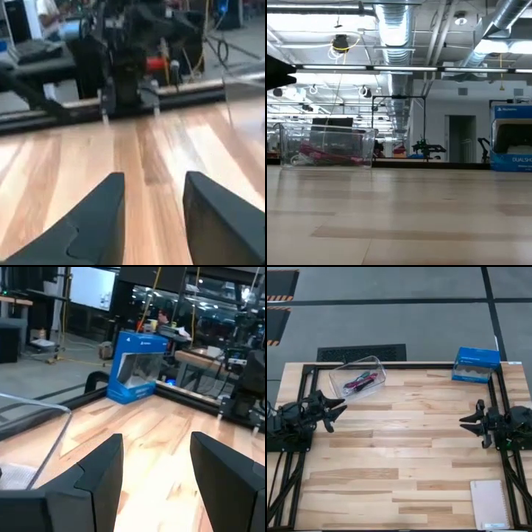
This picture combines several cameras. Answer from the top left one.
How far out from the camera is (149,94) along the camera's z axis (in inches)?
30.50

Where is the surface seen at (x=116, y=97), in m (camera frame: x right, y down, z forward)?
(-0.033, -0.073, 0.753)

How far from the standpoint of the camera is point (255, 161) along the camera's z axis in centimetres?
51.6

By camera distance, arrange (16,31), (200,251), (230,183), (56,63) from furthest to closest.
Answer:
(16,31), (56,63), (230,183), (200,251)

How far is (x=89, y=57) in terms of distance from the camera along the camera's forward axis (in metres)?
1.123

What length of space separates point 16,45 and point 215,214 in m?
1.543

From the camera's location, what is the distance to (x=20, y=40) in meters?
1.821

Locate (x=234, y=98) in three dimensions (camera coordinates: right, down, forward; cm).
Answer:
(16.9, -5.6, 60.2)

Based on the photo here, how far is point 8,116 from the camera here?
832 millimetres

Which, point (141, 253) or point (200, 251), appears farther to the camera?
point (141, 253)

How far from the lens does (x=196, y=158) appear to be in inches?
21.55

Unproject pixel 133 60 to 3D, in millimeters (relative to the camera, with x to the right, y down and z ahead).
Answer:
(2, -145, 721)

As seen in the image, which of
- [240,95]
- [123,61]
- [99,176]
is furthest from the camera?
[123,61]

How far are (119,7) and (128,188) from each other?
294mm

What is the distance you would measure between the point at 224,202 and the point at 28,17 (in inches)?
74.64

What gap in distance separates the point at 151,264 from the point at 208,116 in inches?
15.59

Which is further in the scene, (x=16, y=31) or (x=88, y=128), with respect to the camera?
(x=16, y=31)

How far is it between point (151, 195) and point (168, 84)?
40.9 cm

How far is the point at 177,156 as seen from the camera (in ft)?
1.849

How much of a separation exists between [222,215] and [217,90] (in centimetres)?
75.4

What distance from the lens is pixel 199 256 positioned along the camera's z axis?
8.9 centimetres

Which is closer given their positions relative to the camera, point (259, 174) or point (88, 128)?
point (259, 174)

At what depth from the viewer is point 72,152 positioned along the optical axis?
0.631 m
